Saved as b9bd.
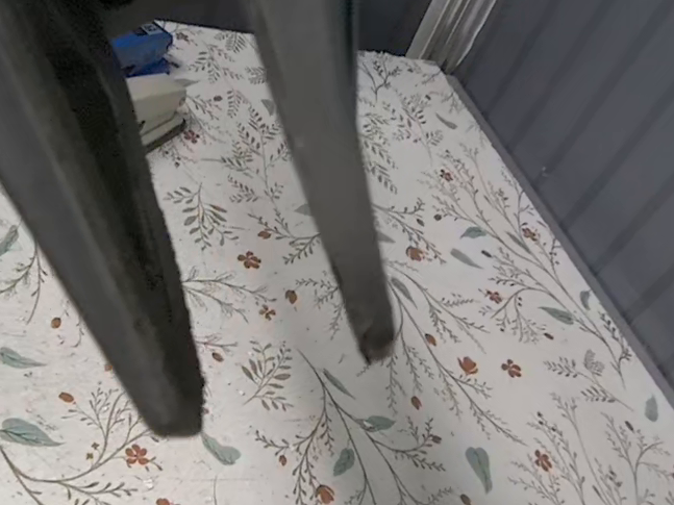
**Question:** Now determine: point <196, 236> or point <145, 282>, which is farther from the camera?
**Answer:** point <196, 236>

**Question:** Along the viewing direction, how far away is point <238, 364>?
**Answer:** 0.437 m

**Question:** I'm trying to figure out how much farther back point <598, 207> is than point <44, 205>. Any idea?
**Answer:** 0.638 m

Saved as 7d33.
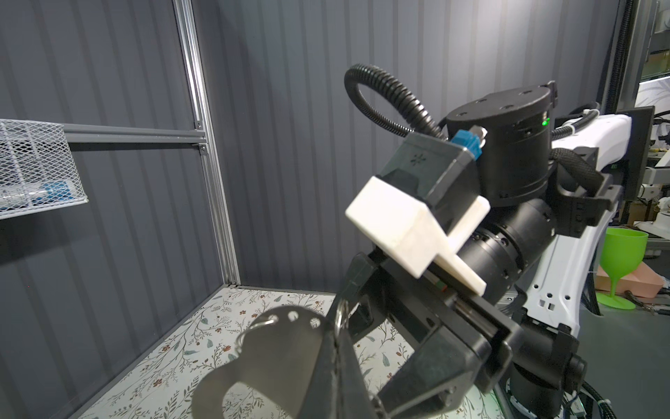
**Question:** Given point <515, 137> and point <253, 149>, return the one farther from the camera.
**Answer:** point <253, 149>

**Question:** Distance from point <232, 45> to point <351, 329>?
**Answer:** 0.754 m

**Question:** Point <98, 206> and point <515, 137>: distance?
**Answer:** 0.671 m

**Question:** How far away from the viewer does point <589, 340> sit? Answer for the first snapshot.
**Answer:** 0.606 m

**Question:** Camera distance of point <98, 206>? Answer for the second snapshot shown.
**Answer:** 0.472 m

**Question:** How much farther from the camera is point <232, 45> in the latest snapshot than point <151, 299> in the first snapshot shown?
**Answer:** 0.563 m

